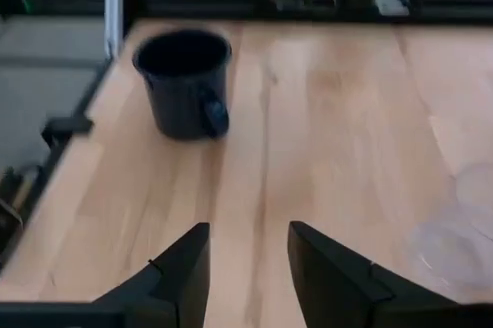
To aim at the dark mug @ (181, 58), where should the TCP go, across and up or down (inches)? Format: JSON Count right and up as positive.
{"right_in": -2.0, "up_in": 2.2}
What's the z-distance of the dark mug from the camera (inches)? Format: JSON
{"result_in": 14.4}
